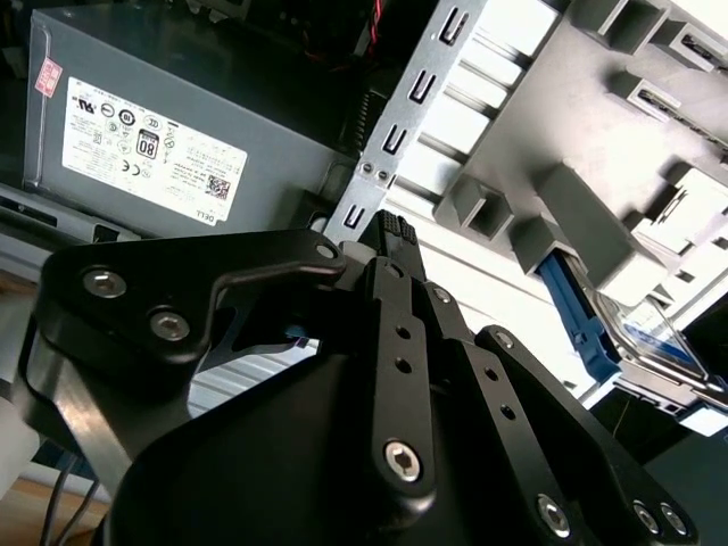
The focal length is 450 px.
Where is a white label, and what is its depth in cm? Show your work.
Pixel: (120, 142)
Endpoints: (65, 120), (234, 190)
Size in the image = √((234 - 65)² + (190 - 120)²) = 183 px
Real size ≈ 7.7 cm
Distance from the camera = focal length · real size / size in the image = 450 · 7.7 / 183 = 18.9 cm
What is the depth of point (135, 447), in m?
0.063
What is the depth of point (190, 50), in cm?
21.5
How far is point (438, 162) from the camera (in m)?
0.359
